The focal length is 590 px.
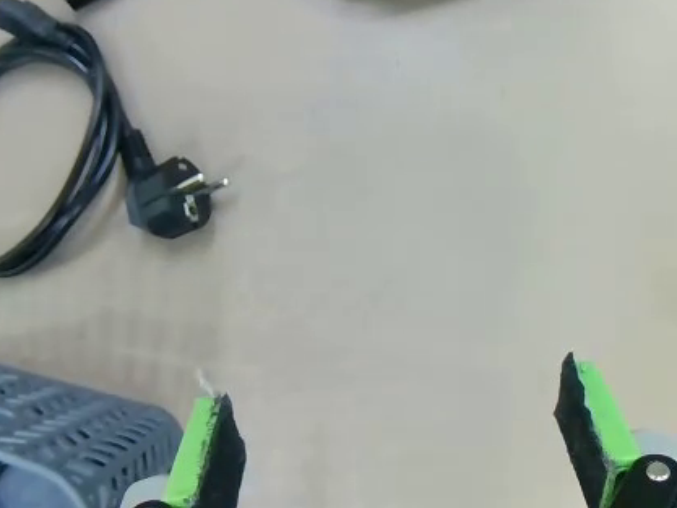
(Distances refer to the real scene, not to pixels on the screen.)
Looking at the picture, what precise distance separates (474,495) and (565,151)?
19.0 cm

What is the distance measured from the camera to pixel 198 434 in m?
0.124

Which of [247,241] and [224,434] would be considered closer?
[224,434]

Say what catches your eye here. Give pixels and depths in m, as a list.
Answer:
- chunky plug [169, 198]: 0.275 m

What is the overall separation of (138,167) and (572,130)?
226 mm

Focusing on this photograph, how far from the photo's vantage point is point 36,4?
317 mm

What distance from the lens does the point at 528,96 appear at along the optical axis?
0.943 ft

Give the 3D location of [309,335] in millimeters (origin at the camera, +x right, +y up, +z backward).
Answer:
(-15, -42, -301)

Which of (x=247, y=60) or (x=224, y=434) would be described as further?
(x=247, y=60)

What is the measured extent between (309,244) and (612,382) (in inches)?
6.94

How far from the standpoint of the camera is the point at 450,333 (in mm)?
293

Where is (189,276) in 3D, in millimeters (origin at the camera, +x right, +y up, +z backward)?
(-80, -12, -308)

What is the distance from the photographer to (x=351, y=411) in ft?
0.981

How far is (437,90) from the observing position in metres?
0.293

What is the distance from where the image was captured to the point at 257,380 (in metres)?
0.304

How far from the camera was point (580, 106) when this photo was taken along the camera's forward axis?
28.5 centimetres

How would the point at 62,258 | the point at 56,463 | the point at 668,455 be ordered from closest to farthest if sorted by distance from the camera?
the point at 668,455
the point at 56,463
the point at 62,258

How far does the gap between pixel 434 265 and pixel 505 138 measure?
75mm
